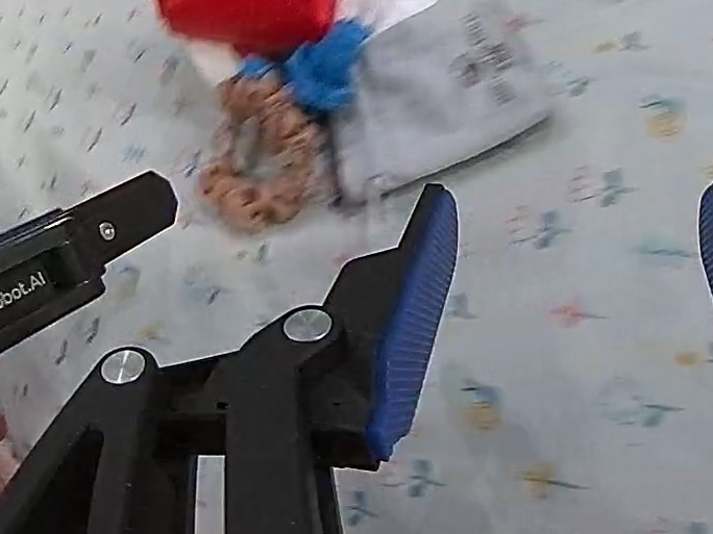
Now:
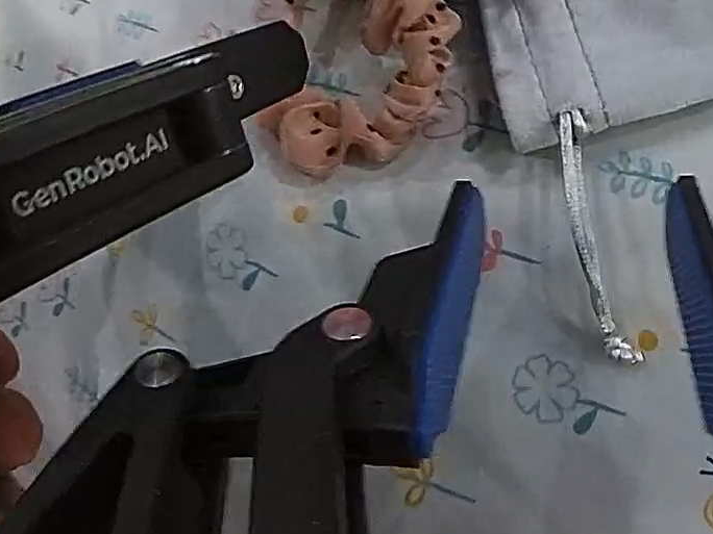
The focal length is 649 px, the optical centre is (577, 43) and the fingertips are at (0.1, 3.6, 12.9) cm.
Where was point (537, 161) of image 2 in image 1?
[368, 207]
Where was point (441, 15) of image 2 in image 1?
[303, 129]
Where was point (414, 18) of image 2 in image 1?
[287, 132]
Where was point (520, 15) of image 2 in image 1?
[353, 124]
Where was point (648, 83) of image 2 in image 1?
[424, 156]
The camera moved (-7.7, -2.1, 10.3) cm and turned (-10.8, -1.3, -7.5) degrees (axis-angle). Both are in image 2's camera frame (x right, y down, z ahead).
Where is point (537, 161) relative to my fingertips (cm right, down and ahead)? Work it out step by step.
Match in image 1: (368, 207)
Lens distortion: too large to triangulate
Depth ≈ 16.3 cm
Right of the camera = (x - centre x) * depth / focal length = (537 - 577) * 16.3 / 649 = -1.0 cm
Down from the camera = (y - centre y) * depth / focal length = (161 - 43) * 16.3 / 649 = 3.0 cm
From the fingertips = (right, down, depth) - fingertips = (-1.0, 3.0, 16.3) - (0.1, 3.6, 12.9) = (-1.1, -0.6, 3.4) cm
Between the fingers? no
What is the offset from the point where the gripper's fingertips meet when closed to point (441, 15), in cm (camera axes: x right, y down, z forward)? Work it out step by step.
Match in image 1: (303, 129)
Lens distortion: too large to triangulate
Depth ≈ 15.4 cm
Right of the camera = (x - centre x) * depth / focal length = (441 - 577) * 15.4 / 649 = -3.2 cm
Down from the camera = (y - centre y) * depth / focal length = (15 - 43) * 15.4 / 649 = -0.7 cm
From the fingertips = (right, down, depth) - fingertips = (-3.2, -0.7, 15.4) - (0.1, 3.6, 12.9) = (-3.3, -4.3, 2.5) cm
Between the fingers? no
